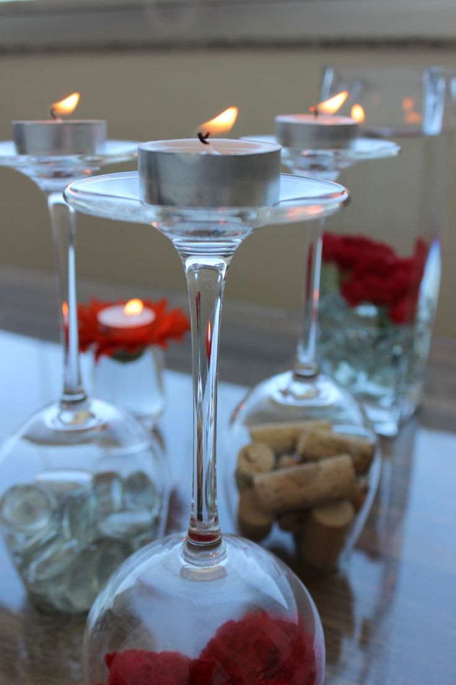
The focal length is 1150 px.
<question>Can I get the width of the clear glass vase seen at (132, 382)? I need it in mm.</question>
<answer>45 millimeters</answer>
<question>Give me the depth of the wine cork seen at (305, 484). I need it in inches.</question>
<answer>19.3 inches</answer>
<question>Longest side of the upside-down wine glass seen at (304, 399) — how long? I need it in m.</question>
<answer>0.186 meters</answer>
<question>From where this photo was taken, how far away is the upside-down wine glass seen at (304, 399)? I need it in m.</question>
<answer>0.522 meters</answer>
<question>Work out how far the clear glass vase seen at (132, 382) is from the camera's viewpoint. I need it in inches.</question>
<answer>25.1 inches</answer>
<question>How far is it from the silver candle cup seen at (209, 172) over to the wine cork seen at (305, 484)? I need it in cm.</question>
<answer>18.6 centimeters</answer>
